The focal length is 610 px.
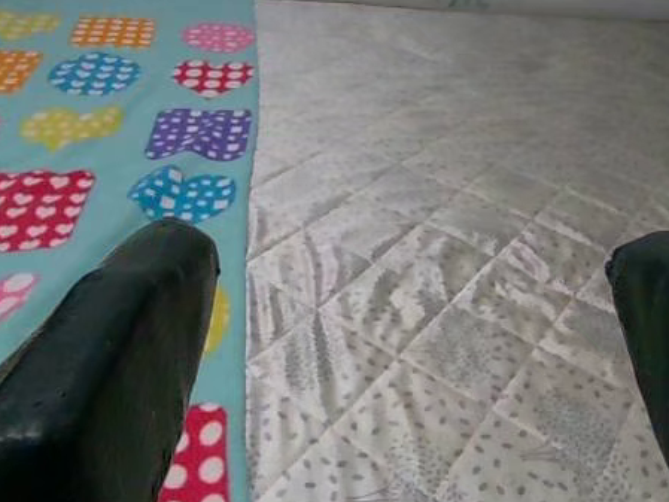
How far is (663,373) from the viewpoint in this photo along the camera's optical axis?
0.282 feet

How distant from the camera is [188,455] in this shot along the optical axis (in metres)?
0.470

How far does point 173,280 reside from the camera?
0.082 metres

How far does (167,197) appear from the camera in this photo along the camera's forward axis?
2.326 ft

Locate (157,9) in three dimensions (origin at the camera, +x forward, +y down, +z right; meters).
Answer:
(1.135, -0.459, -0.335)

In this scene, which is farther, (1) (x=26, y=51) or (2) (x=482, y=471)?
(1) (x=26, y=51)

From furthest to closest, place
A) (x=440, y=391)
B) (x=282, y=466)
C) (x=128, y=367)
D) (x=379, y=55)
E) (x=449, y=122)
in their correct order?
(x=379, y=55)
(x=449, y=122)
(x=440, y=391)
(x=282, y=466)
(x=128, y=367)

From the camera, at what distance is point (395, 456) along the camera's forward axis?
489 millimetres

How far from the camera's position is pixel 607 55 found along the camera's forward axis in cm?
121.3

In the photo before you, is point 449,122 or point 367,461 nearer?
point 367,461

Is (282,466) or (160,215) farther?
(160,215)

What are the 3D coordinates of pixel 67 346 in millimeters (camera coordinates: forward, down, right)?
(64, 10, -28)

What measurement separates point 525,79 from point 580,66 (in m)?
0.167

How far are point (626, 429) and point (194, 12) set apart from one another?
1.023m

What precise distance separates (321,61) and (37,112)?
0.467m

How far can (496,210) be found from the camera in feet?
2.476

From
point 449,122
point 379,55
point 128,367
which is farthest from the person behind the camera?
point 379,55

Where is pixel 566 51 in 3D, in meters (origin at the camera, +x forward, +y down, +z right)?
(1.213, -0.420, 0.489)

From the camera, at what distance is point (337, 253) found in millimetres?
669

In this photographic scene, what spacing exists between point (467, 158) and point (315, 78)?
1.037 feet

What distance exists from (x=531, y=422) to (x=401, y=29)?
928 millimetres

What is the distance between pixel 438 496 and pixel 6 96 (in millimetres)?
775

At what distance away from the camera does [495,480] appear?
478mm
